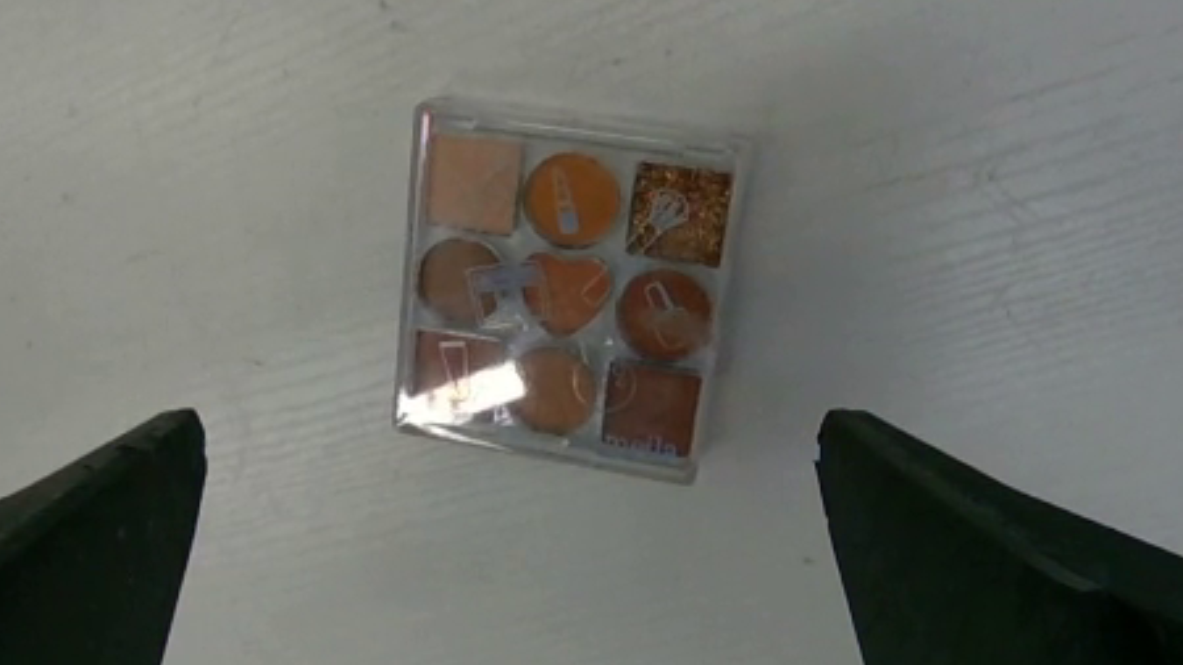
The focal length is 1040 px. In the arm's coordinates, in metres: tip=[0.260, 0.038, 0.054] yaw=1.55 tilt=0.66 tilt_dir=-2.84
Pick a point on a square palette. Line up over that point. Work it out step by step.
Square palette: pixel (563, 290)
Going straight down, the gripper lands at: (581, 333)
Gap right in the picture ≈ -0.003 m
Gap up in the picture ≈ 0.009 m
Picture right, in the arm's axes = (cos(yaw), sin(yaw)) = (cos(1.55), sin(1.55)) = (0.021, 1.000)
Picture up, in the arm's axes = (-sin(yaw), cos(yaw)) = (-1.000, 0.021)
Move = gap right × picture right + gap up × picture up = -0.003 × (0.021, 1.000) + 0.009 × (-1.000, 0.021) = (-0.009, -0.003) m
Goal = tip + move = (0.260, 0.038) + (-0.009, -0.003) = (0.251, 0.035) m
Length of the move = √((-0.009)² + (-0.003)²) = 0.009 m
Lined up before moving (within 0.02 m)? 0.009 < 0.02, so yes
